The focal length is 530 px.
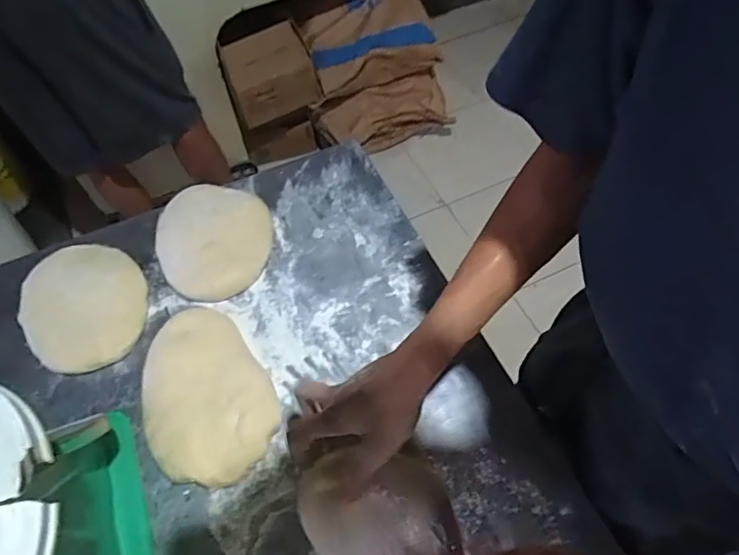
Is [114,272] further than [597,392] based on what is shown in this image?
Yes

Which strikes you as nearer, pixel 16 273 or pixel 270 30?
pixel 16 273

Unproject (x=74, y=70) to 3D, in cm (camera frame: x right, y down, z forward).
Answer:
(-55.3, -38.9, 99.5)

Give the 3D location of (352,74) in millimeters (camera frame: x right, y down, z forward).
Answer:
(-52, -636, 1659)

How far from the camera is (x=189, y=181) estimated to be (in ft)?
5.09

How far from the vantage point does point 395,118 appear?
1822 millimetres

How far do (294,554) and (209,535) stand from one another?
0.09m

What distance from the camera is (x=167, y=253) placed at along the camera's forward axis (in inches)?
27.33

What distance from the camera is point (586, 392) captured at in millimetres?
522

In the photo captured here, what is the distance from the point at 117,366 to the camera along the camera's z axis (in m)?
0.64

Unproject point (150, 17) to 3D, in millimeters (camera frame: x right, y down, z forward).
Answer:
(-433, -516, 1051)

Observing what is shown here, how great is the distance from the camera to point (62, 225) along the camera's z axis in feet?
5.64

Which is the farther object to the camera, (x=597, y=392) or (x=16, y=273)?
(x=16, y=273)

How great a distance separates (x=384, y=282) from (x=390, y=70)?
4.098ft

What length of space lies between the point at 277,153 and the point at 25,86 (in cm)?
98.9

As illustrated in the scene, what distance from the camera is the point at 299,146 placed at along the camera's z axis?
194.2cm

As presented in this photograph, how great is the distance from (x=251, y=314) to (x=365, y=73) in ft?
4.05

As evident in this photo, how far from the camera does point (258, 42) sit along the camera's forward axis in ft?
4.78

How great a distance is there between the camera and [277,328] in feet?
2.19

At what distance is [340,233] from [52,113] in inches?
29.07

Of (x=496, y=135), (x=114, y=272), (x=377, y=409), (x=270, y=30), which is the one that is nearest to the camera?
(x=377, y=409)

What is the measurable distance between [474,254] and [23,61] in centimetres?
96.3

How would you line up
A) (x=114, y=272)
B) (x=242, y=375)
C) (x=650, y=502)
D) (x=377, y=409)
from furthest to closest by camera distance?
(x=114, y=272) → (x=242, y=375) → (x=650, y=502) → (x=377, y=409)
